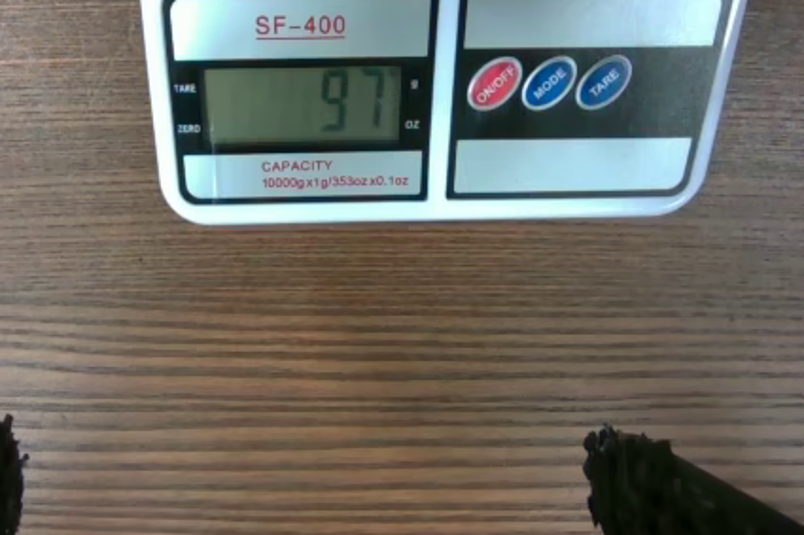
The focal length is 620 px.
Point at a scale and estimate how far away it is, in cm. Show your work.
Location: (424, 65)
Edges: (148, 64), (731, 64)
Size in the image = 731 - 148 = 583 px
Actual size ~ 15.0 cm
Depth = focal length * actual size / size in the image = 620 * 15.0 / 583 = 16.0 cm
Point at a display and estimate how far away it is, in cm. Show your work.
Location: (311, 104)
Edges: (207, 106), (400, 103)
Size in the image = sqrt((400 - 207)**2 + (106 - 103)**2) = 193 px
Actual size ~ 5.0 cm
Depth = focal length * actual size / size in the image = 620 * 5.0 / 193 = 16.1 cm
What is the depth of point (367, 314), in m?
0.197
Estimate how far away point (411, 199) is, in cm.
17.1
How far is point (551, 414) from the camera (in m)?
0.208
